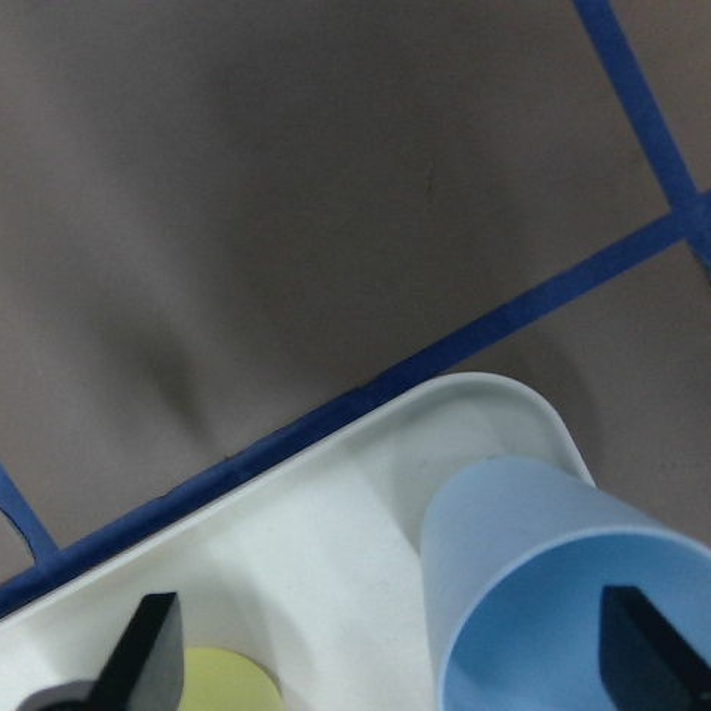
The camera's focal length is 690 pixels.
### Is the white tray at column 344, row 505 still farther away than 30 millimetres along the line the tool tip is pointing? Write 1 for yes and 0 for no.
1

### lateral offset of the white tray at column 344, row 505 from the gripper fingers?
About 9 millimetres left, I think.

